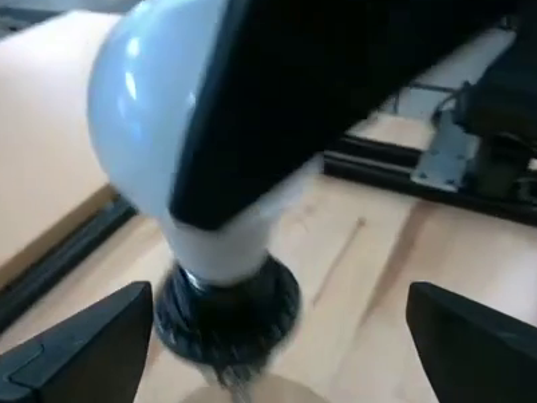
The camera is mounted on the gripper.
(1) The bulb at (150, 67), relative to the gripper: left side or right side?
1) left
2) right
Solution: 1) left
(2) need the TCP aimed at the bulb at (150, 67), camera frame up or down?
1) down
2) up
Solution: 2) up
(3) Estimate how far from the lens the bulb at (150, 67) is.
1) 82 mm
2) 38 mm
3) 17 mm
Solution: 1) 82 mm
